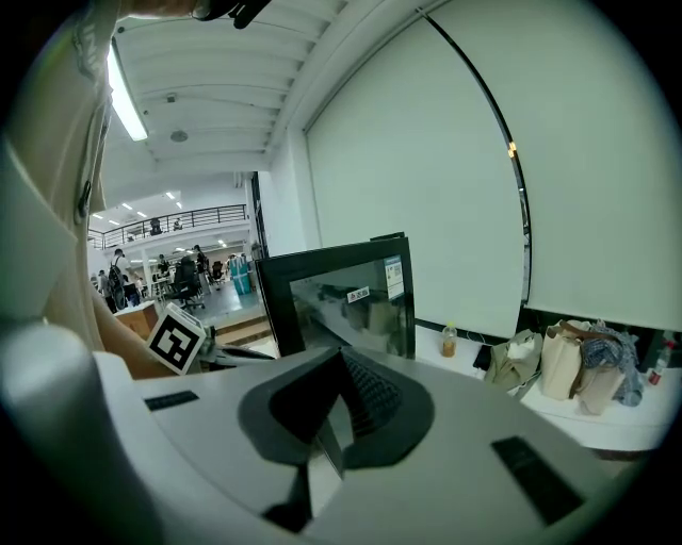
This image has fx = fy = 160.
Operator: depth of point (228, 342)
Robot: about 169.9 cm
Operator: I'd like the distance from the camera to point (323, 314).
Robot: about 30.3 cm
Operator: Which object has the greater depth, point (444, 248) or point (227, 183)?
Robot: point (227, 183)
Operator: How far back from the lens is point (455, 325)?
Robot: about 78.8 cm
